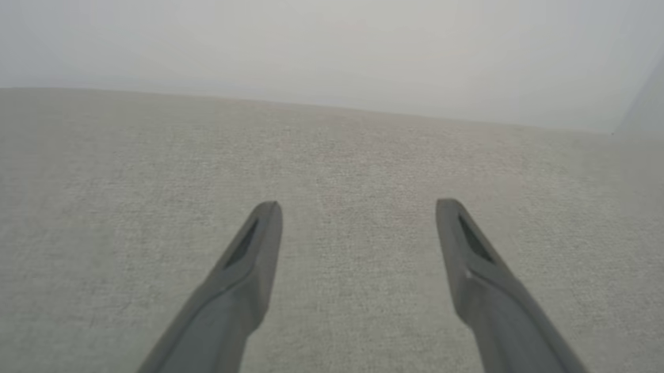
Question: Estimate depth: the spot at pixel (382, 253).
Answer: Approximately 25.1 cm

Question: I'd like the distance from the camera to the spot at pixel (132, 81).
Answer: Approximately 49.9 cm

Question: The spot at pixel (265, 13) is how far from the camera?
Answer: Approximately 47.0 cm

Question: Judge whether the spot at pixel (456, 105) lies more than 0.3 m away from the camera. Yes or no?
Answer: Yes

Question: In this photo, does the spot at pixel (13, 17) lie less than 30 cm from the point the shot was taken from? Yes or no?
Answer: No

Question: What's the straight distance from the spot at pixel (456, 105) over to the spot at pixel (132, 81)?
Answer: Approximately 46.5 cm

